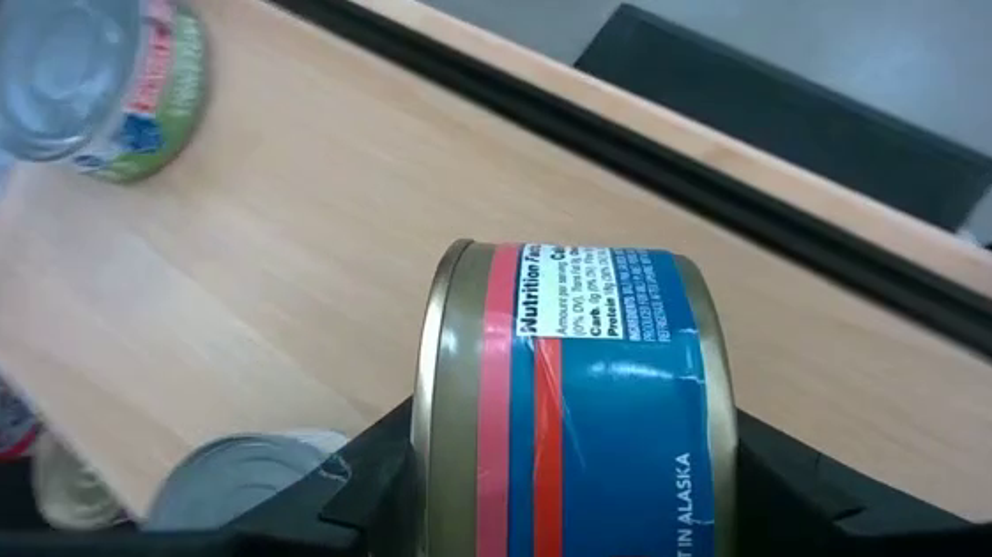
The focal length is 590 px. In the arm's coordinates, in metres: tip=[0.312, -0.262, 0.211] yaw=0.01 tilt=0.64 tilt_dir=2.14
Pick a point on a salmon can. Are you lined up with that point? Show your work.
Salmon can: pixel (573, 432)
Going straight down, the gripper lands at: (577, 418)
Error right in the picture ≈ 0.009 m
Error up in the picture ≈ -0.002 m
Picture right, in the arm's axes = (cos(yaw), sin(yaw)) = (cos(0.01), sin(0.01)) = (1.000, 0.010)
Picture up, in the arm's axes = (-sin(yaw), cos(yaw)) = (-0.010, 1.000)
Move = error right × picture right + error up × picture up = 0.009 × (1.000, 0.010) + (-0.002) × (-0.010, 1.000) = (0.009, -0.002) m
Target = tip + move = (0.312, -0.262) + (0.009, -0.002) = (0.321, -0.264) m
Length of the move = √(0.009² + (-0.002)²) = 0.009 m
Lined up (within 0.02 m)? 0.009 < 0.02, so yes
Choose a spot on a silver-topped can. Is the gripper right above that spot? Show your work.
Silver-topped can: pixel (89, 91)
Going straight down, the gripper lands at: (577, 418)
Error right in the picture ≈ -0.192 m
Error up in the picture ≈ 0.119 m
Picture right, in the arm's axes = (cos(yaw), sin(yaw)) = (cos(0.01), sin(0.01)) = (1.000, 0.010)
Picture up, in the arm's axes = (-sin(yaw), cos(yaw)) = (-0.010, 1.000)
Move = error right × picture right + error up × picture up = -0.192 × (1.000, 0.010) + 0.119 × (-0.010, 1.000) = (-0.193, 0.117) m
Target = tip + move = (0.312, -0.262) + (-0.193, 0.117) = (0.119, -0.145) m
Length of the move = √((-0.193)² + 0.117²) = 0.226 m
Lined up (within 0.02 m)? 0.226 ≥ 0.02, so no
